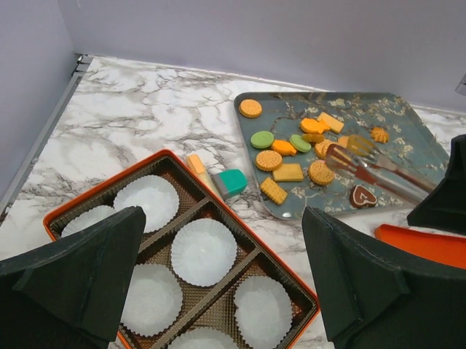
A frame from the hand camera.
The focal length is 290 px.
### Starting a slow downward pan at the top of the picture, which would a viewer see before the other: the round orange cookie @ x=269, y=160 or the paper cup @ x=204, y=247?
the round orange cookie

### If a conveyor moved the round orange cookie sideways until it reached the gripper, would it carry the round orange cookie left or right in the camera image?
left

